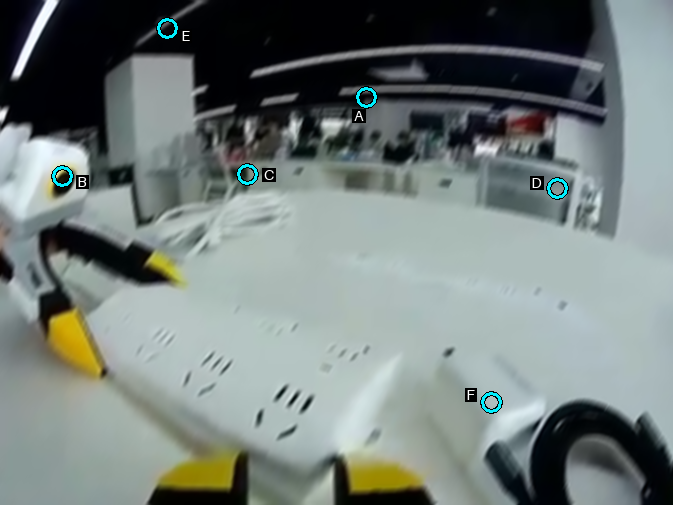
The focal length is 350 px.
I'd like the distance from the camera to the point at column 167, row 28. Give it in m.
3.2 meters
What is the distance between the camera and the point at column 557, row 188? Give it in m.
1.2 meters
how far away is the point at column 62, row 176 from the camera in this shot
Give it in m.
0.2 meters
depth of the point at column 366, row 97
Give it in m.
5.2 meters
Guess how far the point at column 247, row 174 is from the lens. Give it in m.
3.0 meters
